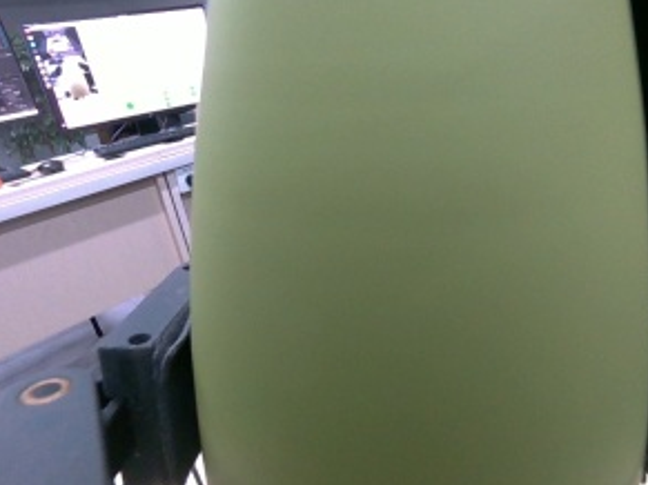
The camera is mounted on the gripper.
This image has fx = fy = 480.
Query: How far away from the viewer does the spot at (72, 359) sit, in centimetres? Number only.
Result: 201.0
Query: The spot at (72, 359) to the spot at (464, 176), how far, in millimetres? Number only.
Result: 2262
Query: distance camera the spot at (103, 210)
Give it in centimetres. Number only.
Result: 147.2
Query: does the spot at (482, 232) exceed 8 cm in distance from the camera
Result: Nope.
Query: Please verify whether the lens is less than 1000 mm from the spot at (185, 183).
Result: Nope.
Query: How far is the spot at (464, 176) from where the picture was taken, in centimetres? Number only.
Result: 4.9
